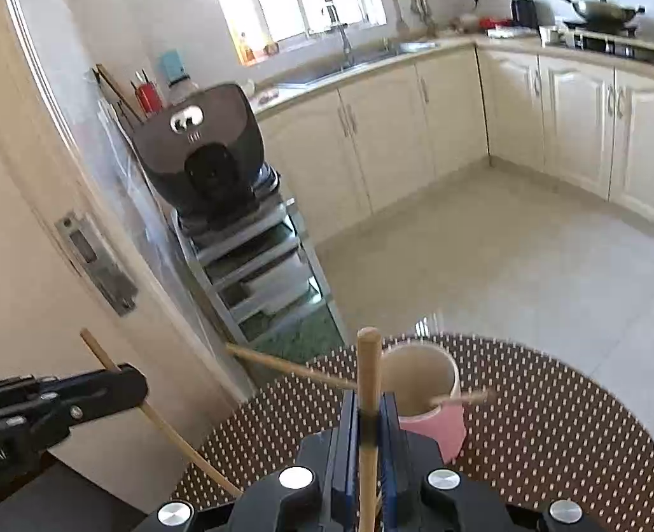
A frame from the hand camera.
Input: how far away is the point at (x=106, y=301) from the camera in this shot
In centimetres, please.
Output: 41.2 cm
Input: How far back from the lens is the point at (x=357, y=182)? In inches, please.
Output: 71.9 in
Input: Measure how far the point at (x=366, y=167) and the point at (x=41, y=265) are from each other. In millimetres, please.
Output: 1609 mm
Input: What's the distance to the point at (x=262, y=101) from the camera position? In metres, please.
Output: 1.597 m
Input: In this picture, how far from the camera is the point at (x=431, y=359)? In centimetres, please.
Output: 32.7 cm
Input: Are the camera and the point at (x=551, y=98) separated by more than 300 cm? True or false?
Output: false
